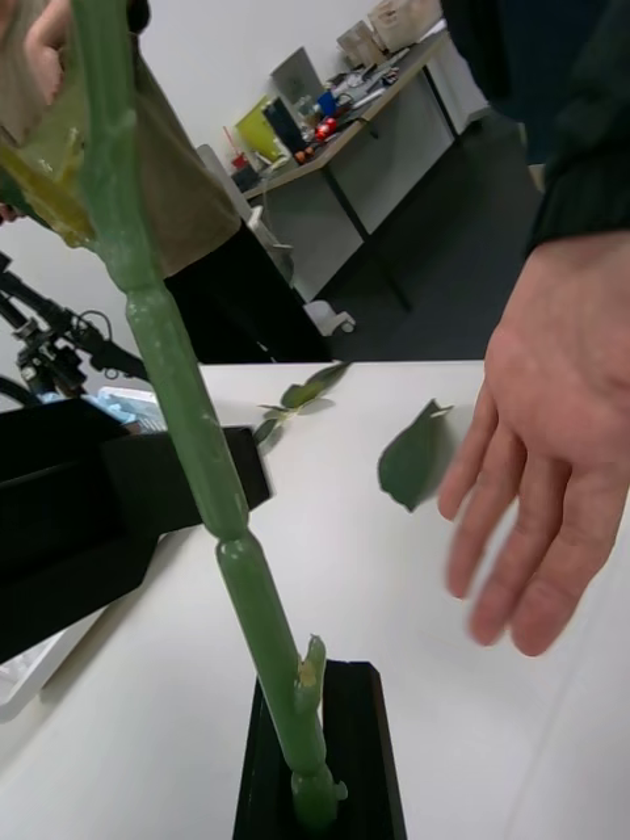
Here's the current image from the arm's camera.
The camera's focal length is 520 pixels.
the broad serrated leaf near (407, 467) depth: 17.5 in
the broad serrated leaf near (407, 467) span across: 1.8 in
